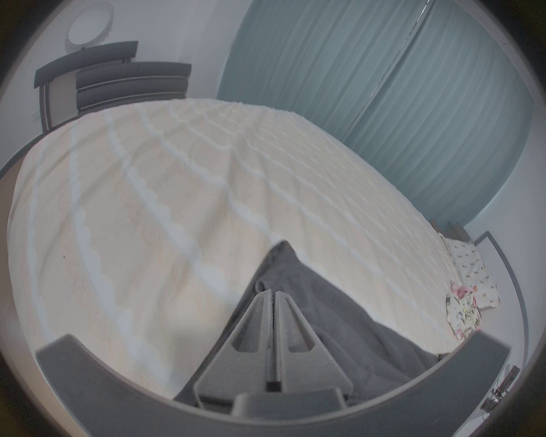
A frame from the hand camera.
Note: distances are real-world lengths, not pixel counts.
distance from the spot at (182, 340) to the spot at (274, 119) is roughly 706 mm
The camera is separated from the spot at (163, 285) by 90 mm.
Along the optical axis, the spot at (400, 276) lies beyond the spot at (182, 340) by 149 mm.
